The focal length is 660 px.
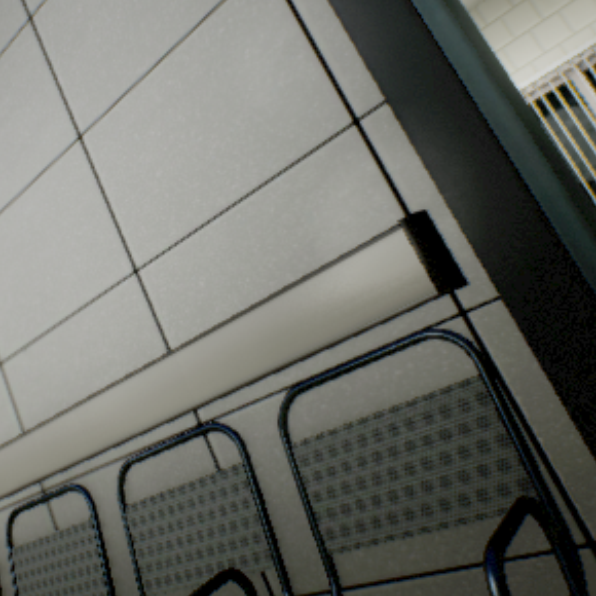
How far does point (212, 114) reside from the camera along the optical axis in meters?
1.75

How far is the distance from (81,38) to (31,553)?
1772mm

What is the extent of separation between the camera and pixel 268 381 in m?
1.78

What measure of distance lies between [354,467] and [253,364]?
35 cm

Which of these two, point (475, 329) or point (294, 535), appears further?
point (294, 535)

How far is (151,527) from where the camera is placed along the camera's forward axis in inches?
76.7

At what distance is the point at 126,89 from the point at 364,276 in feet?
3.07

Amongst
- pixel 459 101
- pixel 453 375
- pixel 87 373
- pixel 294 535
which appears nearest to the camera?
pixel 459 101

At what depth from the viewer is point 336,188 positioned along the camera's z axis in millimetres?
1607

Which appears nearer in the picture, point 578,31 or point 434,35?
point 434,35

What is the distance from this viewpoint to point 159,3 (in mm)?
1781

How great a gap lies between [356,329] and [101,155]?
98 centimetres

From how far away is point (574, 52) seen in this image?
18.9ft

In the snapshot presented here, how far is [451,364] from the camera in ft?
5.06

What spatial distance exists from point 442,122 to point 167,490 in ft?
4.06

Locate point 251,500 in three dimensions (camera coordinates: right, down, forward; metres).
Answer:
(-0.13, 0.51, 1.75)

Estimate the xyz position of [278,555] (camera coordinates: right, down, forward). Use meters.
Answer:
(-0.06, 0.62, 1.70)

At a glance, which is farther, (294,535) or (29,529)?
(29,529)

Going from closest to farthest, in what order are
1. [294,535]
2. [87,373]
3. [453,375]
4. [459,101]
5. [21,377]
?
1. [459,101]
2. [453,375]
3. [294,535]
4. [87,373]
5. [21,377]

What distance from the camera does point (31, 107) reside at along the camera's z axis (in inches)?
82.7

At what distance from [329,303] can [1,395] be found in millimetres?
1466

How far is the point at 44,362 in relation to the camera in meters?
2.23

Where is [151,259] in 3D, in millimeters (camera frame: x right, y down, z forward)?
(-446, -116, 1923)
